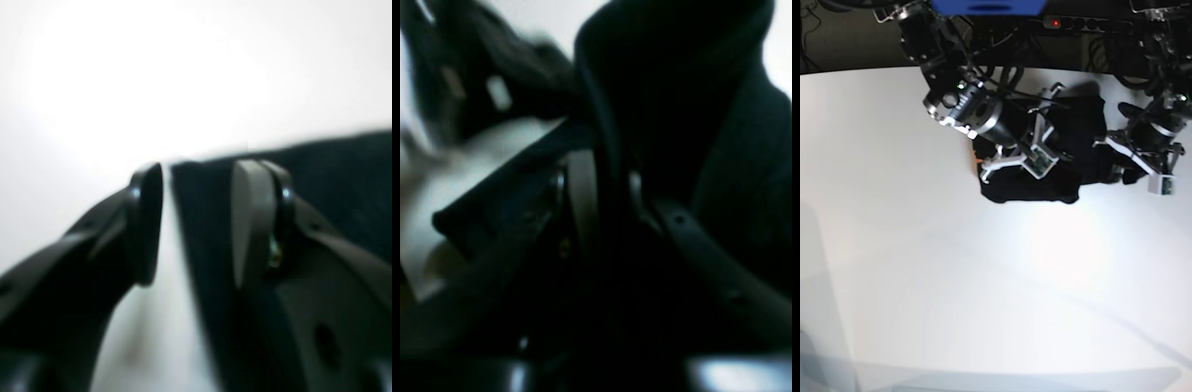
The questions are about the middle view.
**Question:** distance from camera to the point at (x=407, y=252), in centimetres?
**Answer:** 20.0cm

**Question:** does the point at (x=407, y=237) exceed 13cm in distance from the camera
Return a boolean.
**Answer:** true

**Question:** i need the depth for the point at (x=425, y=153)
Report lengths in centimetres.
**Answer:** 21.6cm

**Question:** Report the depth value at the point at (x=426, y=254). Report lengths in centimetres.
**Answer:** 19.7cm

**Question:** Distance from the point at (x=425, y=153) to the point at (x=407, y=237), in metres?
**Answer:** 0.059m

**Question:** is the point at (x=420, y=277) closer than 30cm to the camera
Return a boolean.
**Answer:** true

